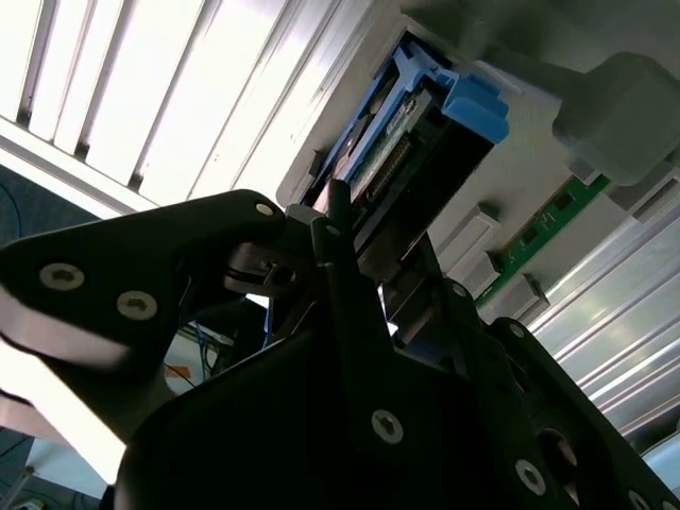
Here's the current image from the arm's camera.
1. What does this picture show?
A black robotic gripper with visible screws is in front of a black component with a blue plastic part, with ribbed metallic panels and a green circuit board nearby.
2. I'd like the distance from the camera to the spot at pixel (282,364). Use millimeters.
78 mm
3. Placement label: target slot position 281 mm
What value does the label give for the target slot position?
The label gives a target slot position of 281 mm.
4. Compare the depth of the spot at pixel (34,248) and the slats at (160,96); which is closer to the camera?
the spot at pixel (34,248)
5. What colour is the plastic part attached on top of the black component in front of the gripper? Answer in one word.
Blue
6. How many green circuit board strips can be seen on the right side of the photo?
There is one green strip.
